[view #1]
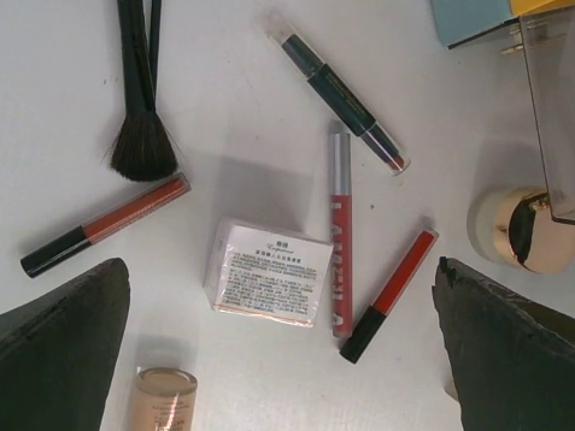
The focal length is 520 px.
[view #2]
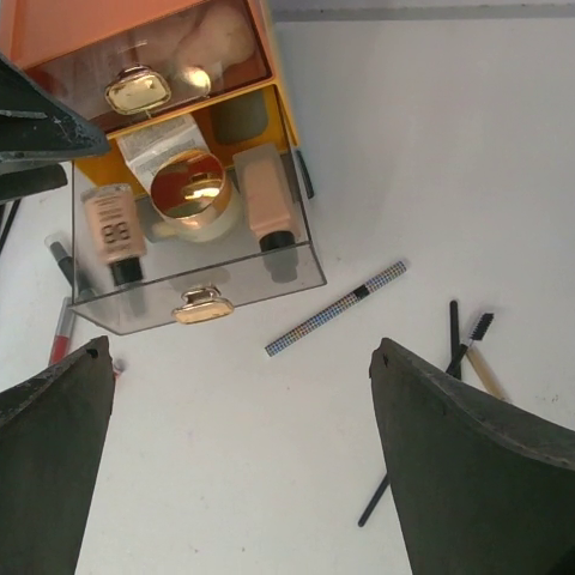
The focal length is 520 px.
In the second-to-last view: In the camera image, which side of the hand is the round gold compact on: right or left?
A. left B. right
B
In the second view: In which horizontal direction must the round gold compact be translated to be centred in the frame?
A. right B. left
A
